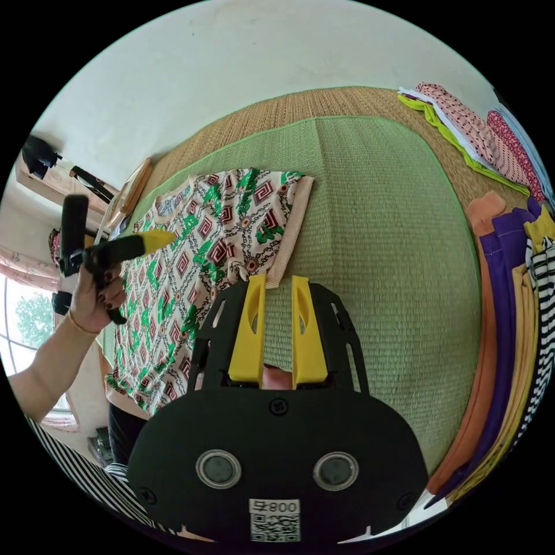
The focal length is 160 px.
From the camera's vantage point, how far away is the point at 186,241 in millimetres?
299

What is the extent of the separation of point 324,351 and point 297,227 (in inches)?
6.92

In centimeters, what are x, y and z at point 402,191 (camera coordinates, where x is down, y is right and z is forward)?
(-12.6, 17.2, 16.8)

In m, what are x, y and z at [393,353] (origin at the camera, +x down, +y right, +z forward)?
(0.079, 0.125, 0.143)

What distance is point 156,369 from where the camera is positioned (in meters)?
0.252

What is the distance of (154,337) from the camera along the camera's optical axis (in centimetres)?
28.6

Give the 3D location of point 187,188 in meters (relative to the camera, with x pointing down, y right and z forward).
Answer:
(-0.245, -0.241, 0.344)

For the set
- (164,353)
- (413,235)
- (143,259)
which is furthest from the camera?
(143,259)

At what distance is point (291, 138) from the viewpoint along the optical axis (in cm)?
25.5

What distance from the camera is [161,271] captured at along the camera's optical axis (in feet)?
1.040

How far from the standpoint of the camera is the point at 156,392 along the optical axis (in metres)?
0.246

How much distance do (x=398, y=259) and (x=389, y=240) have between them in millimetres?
26

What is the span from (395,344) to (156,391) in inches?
17.60

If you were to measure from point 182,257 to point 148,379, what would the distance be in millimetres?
285

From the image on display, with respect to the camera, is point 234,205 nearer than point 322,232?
No

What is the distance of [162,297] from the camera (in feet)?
0.970

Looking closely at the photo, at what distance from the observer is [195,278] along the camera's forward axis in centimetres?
26.3

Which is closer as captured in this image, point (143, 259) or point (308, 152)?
point (308, 152)

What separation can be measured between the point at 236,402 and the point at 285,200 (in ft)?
0.774

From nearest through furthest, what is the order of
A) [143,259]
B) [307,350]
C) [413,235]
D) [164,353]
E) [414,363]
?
[307,350]
[414,363]
[413,235]
[164,353]
[143,259]

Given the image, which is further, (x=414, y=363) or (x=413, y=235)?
(x=413, y=235)

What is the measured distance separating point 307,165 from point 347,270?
0.190m

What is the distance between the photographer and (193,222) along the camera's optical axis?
303 millimetres
